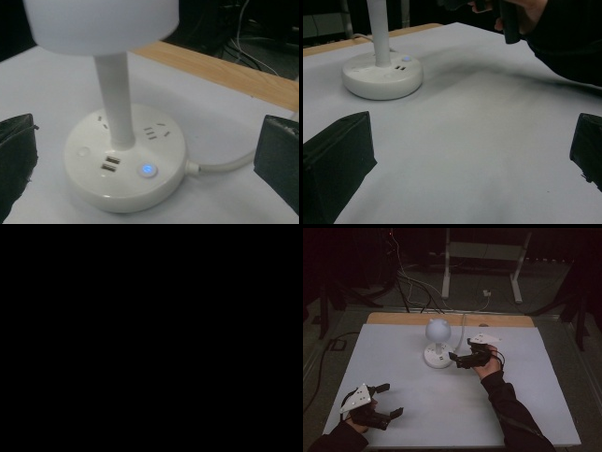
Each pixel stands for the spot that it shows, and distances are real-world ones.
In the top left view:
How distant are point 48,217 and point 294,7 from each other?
1829 mm

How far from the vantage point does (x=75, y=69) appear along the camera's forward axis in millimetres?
372

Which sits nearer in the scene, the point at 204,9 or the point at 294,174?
the point at 294,174

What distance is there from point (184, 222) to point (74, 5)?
0.576ft

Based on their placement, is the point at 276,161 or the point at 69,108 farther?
the point at 69,108

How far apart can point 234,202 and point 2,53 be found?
0.537 meters

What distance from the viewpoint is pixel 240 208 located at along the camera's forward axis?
19.7 cm

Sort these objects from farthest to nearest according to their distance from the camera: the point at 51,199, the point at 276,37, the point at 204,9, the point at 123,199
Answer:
the point at 276,37, the point at 204,9, the point at 51,199, the point at 123,199

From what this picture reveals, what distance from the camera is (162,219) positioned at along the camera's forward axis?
0.189 metres

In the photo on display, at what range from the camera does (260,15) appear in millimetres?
1717

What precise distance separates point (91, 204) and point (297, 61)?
5.867 feet

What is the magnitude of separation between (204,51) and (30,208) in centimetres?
161.8

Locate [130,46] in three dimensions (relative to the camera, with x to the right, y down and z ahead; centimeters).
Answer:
(-1.0, -3.3, 11.2)

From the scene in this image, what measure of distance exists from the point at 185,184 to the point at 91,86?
0.661 feet

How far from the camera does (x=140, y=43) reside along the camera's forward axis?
114 mm

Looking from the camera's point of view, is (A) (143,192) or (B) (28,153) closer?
(B) (28,153)

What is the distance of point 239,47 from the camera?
1.749 metres

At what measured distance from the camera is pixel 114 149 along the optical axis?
20.5 centimetres

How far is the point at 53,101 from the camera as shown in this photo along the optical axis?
30.8 cm

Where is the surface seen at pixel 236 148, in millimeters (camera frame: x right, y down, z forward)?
(88, 37, 243)

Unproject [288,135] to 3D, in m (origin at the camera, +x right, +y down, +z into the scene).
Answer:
(0.044, 0.008, 0.078)

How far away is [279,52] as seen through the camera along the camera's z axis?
169.4 centimetres

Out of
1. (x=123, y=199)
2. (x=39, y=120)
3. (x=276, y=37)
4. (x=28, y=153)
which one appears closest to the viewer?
(x=28, y=153)
